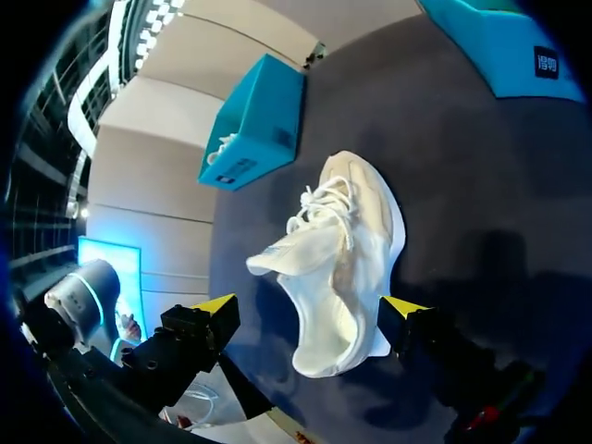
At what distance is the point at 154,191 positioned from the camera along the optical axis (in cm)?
129.0

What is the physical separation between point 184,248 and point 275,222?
5.198 feet

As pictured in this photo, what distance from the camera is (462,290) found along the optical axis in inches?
6.34

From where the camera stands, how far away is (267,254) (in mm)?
152

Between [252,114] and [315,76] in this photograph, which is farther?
[315,76]

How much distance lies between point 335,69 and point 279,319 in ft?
1.969

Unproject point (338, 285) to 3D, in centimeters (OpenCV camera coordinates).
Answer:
(2.5, 4.9, 15.8)

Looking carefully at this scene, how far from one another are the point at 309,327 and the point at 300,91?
0.535 metres

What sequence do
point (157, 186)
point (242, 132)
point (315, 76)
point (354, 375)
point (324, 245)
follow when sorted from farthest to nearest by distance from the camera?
point (157, 186)
point (315, 76)
point (242, 132)
point (354, 375)
point (324, 245)

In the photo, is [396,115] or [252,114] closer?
[396,115]

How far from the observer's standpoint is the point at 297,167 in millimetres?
405

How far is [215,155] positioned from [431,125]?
23.36 inches

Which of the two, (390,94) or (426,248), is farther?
(390,94)

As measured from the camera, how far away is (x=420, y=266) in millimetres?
205

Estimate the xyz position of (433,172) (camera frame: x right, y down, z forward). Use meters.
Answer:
(0.158, -0.070, 0.203)

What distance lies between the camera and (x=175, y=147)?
1221 millimetres

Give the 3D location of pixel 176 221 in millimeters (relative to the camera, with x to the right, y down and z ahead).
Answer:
(-1231, -57, 1513)

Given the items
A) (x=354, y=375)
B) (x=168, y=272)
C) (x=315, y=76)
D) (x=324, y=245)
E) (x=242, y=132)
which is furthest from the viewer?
(x=168, y=272)

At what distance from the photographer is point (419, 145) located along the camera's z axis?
218 millimetres

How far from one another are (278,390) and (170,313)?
471 mm

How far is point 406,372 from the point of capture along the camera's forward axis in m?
0.183

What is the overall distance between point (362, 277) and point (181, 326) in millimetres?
154

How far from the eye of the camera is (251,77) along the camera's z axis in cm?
43.1
